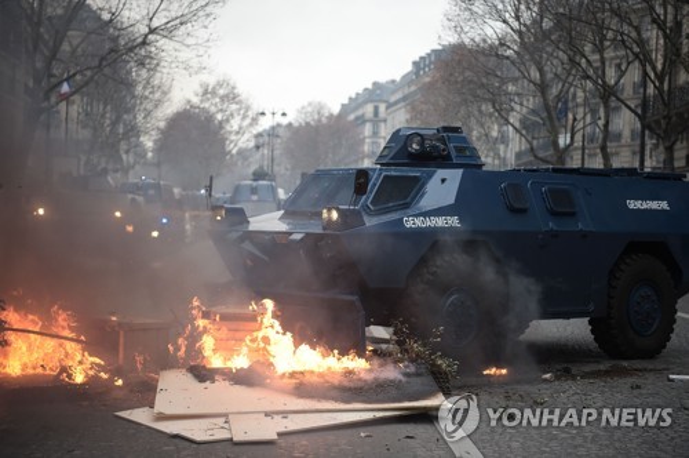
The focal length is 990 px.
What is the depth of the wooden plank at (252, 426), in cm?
719.5
